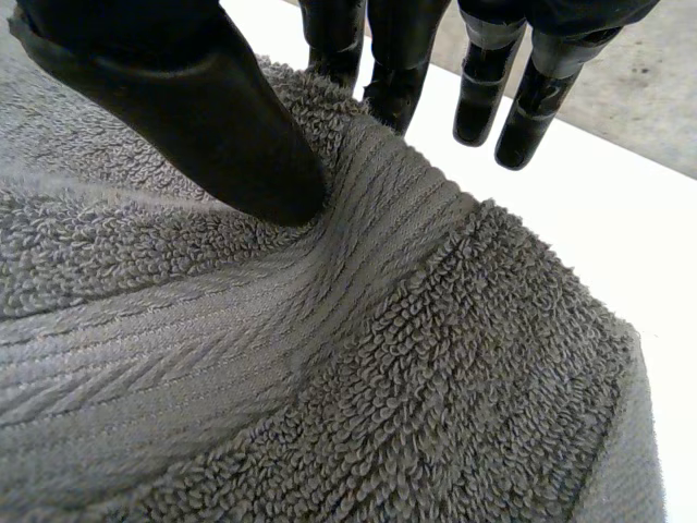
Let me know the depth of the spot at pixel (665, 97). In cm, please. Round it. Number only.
45
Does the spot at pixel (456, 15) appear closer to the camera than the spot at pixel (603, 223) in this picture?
Nope
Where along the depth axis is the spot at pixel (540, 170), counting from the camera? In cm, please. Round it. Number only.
41
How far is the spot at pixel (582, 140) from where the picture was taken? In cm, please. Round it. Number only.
47
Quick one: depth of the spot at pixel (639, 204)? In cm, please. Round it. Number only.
39
